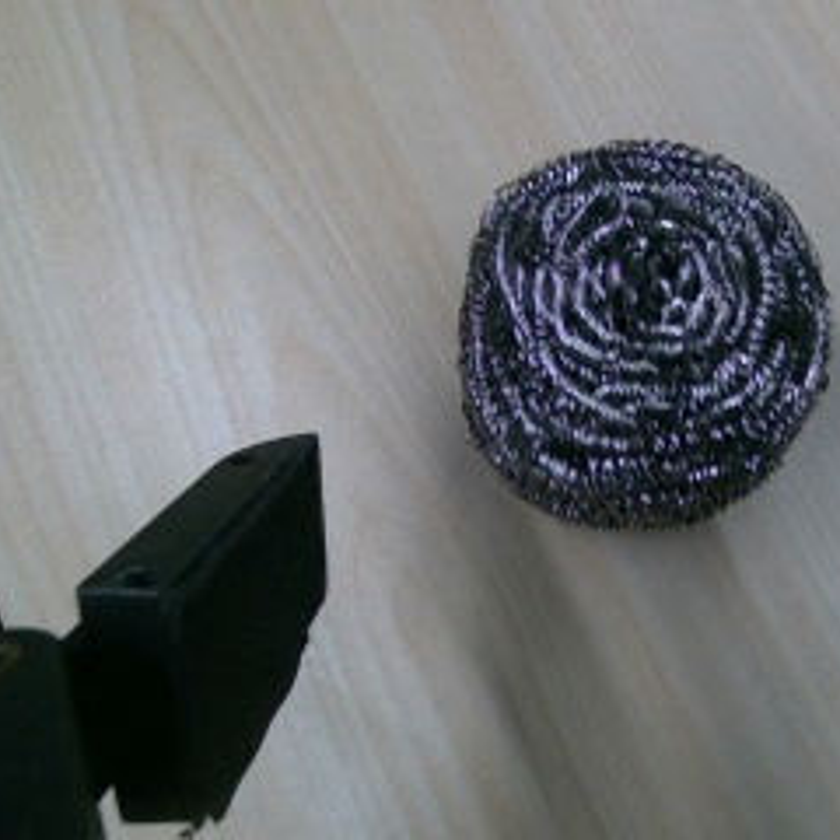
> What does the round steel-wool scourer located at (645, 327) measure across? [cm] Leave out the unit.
5.4
